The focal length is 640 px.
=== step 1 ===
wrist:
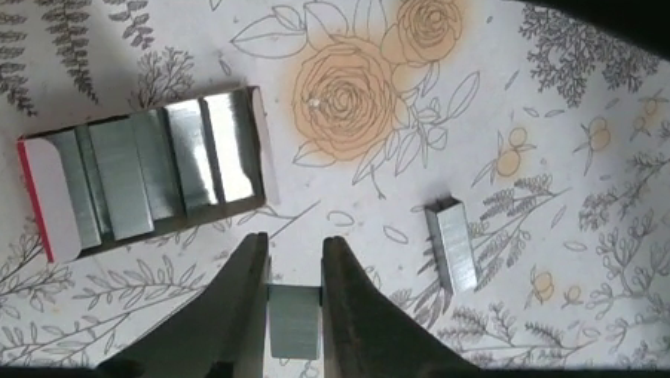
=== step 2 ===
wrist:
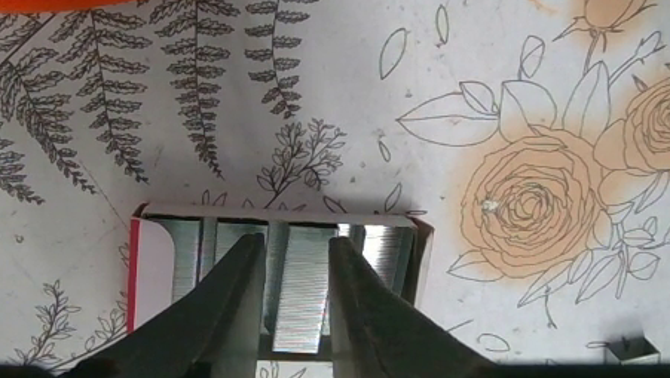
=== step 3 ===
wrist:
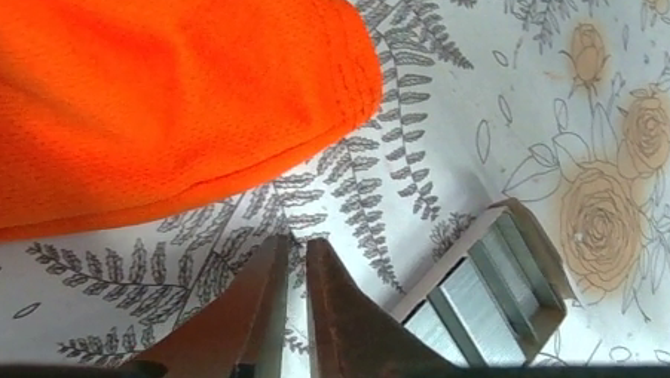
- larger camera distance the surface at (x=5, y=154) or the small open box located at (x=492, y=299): the small open box located at (x=492, y=299)
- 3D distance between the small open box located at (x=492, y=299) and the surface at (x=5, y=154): 0.13 m
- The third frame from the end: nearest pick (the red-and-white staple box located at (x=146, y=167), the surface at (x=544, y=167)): the red-and-white staple box located at (x=146, y=167)
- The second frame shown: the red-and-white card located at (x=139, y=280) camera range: 0.15 m
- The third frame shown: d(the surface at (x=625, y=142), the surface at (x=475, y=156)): 0.07 m
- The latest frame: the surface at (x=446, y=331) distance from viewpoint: 0.17 m
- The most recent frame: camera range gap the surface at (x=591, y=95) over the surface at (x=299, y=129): 0.07 m
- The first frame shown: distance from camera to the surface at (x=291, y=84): 0.21 m
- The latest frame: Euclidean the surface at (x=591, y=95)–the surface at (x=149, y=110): 0.15 m
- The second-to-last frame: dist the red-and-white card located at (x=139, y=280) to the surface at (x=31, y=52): 0.06 m
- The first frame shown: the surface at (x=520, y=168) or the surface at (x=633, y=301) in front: the surface at (x=520, y=168)
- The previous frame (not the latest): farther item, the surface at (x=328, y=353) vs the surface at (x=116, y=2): the surface at (x=328, y=353)
